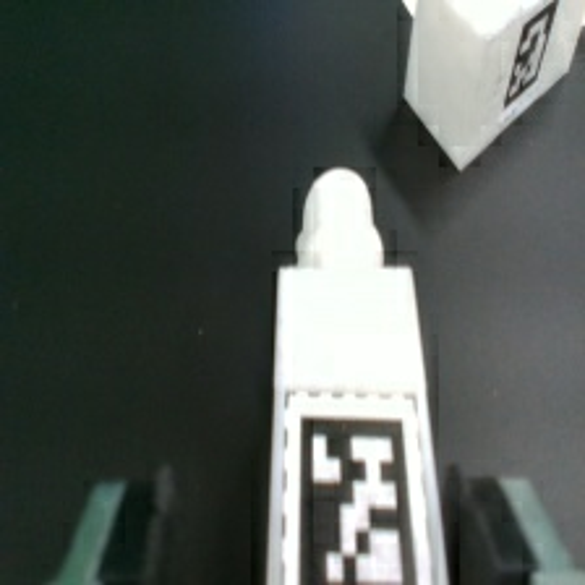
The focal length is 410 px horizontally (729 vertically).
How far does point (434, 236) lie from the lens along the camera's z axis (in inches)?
5.41

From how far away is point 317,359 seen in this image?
0.269ft

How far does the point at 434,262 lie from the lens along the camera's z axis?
133mm

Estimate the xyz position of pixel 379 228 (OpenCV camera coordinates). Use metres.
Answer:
(0.028, -0.011, 0.140)

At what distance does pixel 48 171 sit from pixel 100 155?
0.020 metres

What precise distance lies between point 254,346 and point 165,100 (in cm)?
8.4

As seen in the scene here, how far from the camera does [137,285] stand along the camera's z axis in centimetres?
13.5

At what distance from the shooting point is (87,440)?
115mm

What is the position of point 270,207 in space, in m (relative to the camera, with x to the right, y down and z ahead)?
(-0.009, -0.016, 0.146)

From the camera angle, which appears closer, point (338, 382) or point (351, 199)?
point (338, 382)

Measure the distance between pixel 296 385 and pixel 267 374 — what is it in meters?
0.041

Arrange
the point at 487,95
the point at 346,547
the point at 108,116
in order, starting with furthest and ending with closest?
the point at 108,116 > the point at 487,95 > the point at 346,547

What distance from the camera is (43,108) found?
0.572ft

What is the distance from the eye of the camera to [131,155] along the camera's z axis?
16.0 cm

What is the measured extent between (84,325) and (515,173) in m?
0.148

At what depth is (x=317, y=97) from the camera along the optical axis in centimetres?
16.9

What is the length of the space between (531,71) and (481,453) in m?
0.090

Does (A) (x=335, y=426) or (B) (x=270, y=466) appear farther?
(B) (x=270, y=466)

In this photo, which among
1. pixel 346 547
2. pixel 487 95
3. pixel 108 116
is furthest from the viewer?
pixel 108 116

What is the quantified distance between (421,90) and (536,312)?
6.1 centimetres

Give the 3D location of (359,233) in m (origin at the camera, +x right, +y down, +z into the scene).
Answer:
(0.016, -0.008, 0.103)

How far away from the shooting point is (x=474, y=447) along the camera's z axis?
10.9 cm
